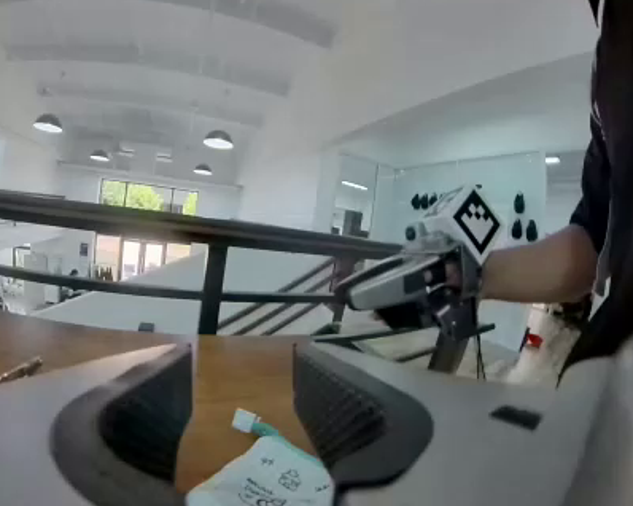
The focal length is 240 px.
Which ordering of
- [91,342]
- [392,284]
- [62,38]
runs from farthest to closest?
[62,38], [91,342], [392,284]

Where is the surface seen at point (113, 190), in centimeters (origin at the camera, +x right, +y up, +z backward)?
(-454.1, 140.6, -399.2)

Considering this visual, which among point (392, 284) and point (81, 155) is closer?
point (392, 284)

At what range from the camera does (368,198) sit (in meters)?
4.39

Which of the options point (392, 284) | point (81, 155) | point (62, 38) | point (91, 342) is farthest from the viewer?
point (81, 155)

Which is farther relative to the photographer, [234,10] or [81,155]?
[81,155]

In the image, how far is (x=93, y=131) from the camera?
3.40 metres

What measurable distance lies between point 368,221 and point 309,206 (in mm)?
1218

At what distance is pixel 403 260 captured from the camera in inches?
11.88

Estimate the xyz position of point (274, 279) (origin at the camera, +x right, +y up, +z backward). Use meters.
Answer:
(-0.409, -0.266, -2.362)

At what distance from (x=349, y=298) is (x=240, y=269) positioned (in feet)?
6.46

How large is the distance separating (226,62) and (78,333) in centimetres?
442.8

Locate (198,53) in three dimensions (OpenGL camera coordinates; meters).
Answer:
(-1.670, 3.219, -2.701)

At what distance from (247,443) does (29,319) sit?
1.829ft

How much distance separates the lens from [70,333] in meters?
0.33

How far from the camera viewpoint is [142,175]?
424.9 centimetres

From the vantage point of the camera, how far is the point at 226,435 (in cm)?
28.0

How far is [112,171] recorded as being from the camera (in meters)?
3.86

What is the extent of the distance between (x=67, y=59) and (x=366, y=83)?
4623 mm

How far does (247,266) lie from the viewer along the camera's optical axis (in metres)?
2.15

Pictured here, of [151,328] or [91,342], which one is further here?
[151,328]

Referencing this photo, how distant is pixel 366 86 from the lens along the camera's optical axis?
231.7 centimetres

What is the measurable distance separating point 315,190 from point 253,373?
336.6 centimetres
